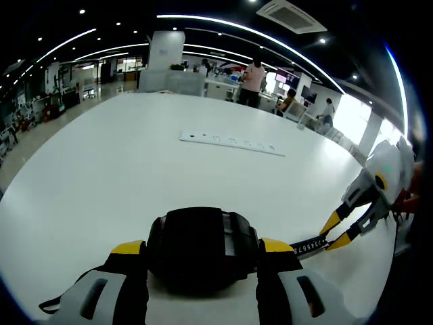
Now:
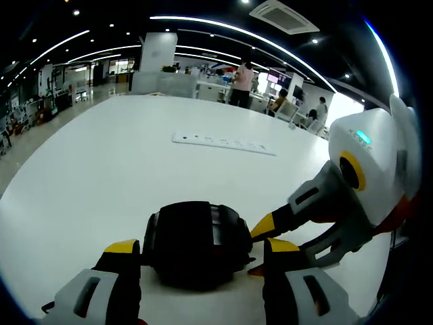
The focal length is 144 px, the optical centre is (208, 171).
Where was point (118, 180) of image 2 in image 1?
[122, 179]
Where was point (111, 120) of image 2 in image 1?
[118, 118]
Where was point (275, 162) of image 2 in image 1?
[284, 163]
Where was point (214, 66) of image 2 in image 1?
[222, 64]
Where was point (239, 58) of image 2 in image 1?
[247, 57]
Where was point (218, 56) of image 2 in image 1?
[226, 55]
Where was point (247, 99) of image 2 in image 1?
[256, 99]
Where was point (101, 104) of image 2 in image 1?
[107, 102]
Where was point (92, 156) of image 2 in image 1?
[96, 153]
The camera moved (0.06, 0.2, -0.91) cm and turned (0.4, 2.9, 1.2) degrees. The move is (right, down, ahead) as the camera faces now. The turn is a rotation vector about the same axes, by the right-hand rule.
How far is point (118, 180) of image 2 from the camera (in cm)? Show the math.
Same point in image 1: (122, 179)
Lens distortion: too large to triangulate
Estimated depth ~ 19.7 cm
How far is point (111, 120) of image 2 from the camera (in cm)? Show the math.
Same point in image 1: (118, 118)
Lens distortion: too large to triangulate
Estimated depth ~ 36.5 cm
